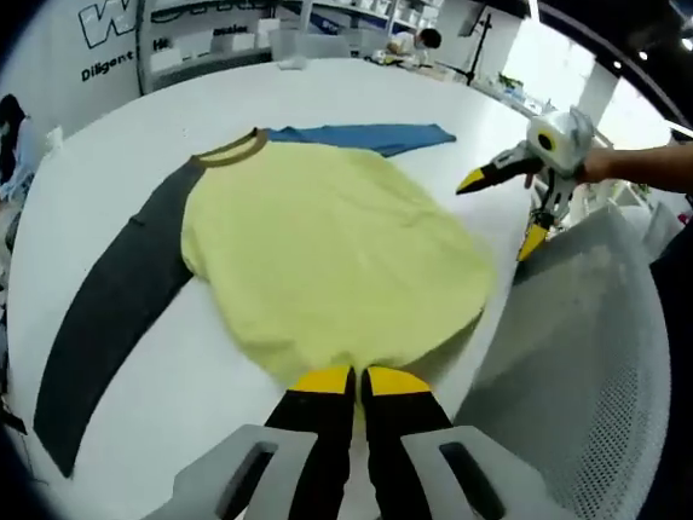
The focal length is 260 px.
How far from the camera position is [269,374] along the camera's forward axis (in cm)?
17.9

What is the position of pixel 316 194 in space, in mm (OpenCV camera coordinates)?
(-39, -83, 315)

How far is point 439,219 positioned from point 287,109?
419mm

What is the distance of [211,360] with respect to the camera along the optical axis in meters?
0.176

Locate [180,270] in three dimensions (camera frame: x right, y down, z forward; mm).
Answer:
(-164, 11, 216)

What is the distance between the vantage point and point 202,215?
260mm

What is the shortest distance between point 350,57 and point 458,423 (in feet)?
6.109

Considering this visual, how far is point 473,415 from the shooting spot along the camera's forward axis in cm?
17.3

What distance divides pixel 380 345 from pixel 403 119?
0.559 metres

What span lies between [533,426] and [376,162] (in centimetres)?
39.0

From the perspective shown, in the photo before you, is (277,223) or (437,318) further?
(277,223)

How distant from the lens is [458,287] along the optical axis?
25.6cm

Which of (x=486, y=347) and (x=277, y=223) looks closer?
(x=486, y=347)

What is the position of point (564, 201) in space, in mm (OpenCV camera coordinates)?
(261, -69, 221)

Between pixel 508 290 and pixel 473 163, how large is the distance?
0.321 metres

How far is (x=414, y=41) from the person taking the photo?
63.93 inches

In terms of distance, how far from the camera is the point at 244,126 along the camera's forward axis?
42.1 centimetres

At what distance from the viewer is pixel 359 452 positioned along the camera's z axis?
0.149 m

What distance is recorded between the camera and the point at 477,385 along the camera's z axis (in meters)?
0.194

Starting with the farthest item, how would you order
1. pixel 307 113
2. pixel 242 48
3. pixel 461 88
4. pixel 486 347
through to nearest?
pixel 242 48 → pixel 461 88 → pixel 307 113 → pixel 486 347

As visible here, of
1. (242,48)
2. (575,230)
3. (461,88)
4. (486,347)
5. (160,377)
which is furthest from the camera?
(242,48)

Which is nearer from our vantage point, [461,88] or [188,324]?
[188,324]

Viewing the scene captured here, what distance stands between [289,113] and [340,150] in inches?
7.95
